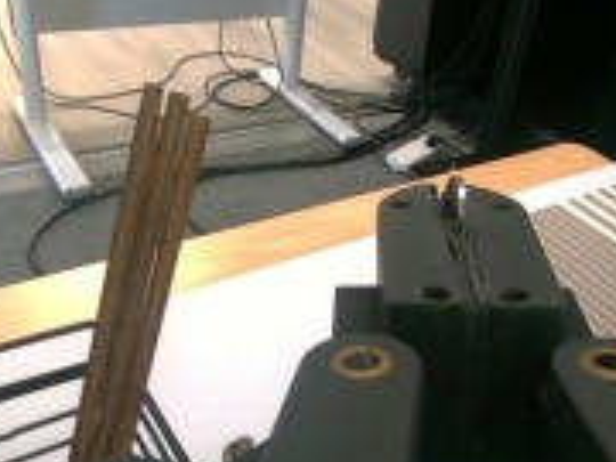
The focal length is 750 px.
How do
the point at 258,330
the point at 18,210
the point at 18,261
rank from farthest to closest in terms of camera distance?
the point at 18,210 → the point at 18,261 → the point at 258,330

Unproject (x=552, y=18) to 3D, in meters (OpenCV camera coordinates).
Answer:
(0.576, -0.499, 1.706)

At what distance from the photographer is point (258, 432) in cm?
41.9

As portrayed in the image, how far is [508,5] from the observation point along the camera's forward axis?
184.8 centimetres

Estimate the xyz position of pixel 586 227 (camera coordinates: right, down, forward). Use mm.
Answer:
(248, -3, 636)

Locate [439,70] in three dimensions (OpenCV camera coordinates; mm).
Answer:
(377, -455, 2091)

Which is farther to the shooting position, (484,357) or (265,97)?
(265,97)

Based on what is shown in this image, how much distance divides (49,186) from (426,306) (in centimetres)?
183.6

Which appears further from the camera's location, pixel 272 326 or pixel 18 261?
pixel 18 261

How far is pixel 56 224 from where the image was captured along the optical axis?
1690 mm

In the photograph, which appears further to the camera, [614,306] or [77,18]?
[77,18]

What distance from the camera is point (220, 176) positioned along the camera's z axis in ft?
6.309

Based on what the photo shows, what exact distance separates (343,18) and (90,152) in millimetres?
1463

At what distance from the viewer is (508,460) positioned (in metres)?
0.087

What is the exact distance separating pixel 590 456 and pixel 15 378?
0.428 meters

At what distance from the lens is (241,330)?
19.25 inches

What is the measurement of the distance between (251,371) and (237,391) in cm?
1.8

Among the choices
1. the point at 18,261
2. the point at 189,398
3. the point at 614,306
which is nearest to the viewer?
the point at 189,398

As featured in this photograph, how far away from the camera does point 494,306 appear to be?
8.5 cm

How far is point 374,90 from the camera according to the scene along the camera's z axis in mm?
2480

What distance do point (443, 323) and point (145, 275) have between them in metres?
0.193

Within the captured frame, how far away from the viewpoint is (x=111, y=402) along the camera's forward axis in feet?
0.842

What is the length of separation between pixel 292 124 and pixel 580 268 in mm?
1677
